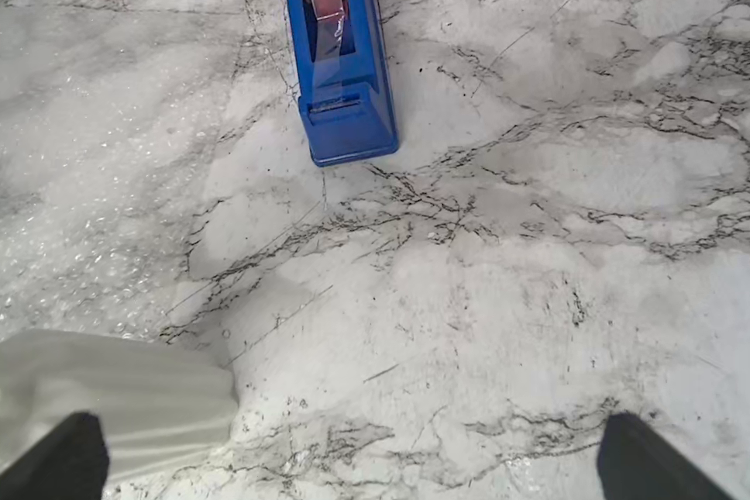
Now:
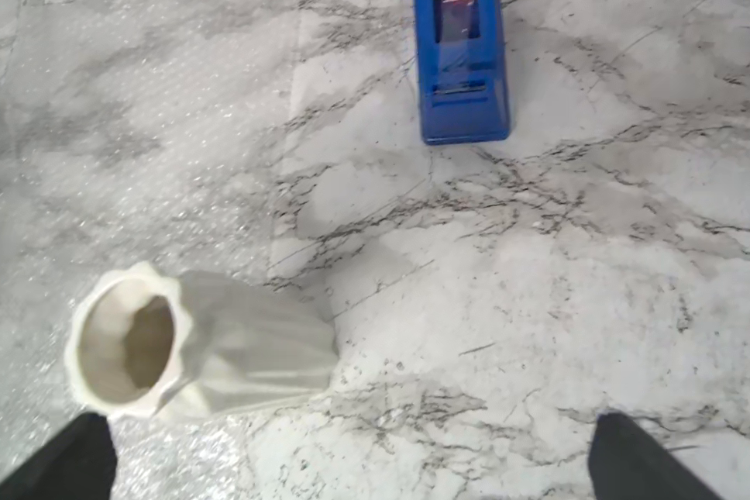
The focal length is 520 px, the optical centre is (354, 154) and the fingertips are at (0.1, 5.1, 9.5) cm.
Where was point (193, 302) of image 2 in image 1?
[7, 368]
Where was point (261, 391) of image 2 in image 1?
[141, 454]
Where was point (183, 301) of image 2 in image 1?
out of view
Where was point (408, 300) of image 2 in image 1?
[308, 331]
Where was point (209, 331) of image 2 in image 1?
[30, 399]
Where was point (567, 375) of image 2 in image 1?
[471, 387]
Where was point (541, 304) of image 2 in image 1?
[441, 316]
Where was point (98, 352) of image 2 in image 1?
out of view
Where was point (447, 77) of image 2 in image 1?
[322, 94]
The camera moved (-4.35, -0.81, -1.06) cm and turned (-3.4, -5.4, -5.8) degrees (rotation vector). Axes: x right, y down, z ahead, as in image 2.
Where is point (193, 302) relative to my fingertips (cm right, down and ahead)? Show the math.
Match in image 1: (7, 368)
Lens distortion: small
Without the rotation = (7, 368) rotated by (3.4, 5.4, 5.8) degrees = (63, 291)
Parallax in x = 63 - 193 = -130 px
Pixels from centre = 63 - 354 = -291 px
Depth = (focal length * move right - pixels from centre * move ahead) / parallax = (520 * (-4.35) - (-291) * (-1.06)) / (-130) = (-2262 - 308.46) / (-130) = -2570.46 / (-130) = 19.8 cm
Right of the camera: about -6.1 cm
Down from the camera: about 5.3 cm
From the fingertips = (right, down, depth) - fingertips = (-6.1, 5.3, 19.8) - (0.1, 5.1, 9.5) = (-6.2, 0.2, 10.3) cm
Between the fingers? no
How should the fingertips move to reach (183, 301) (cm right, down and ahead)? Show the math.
Match in image 1: out of view, so can't triangulate
Depth by eye: about 19.0 cm
Right of the camera: about -6.2 cm
Down from the camera: about 5.0 cm
From the fingertips = (right, down, depth) - fingertips = (-6.2, 5.0, 19.0) - (0.1, 5.1, 9.5) = (-6.3, -0.1, 9.5) cm
Between the fingers? no
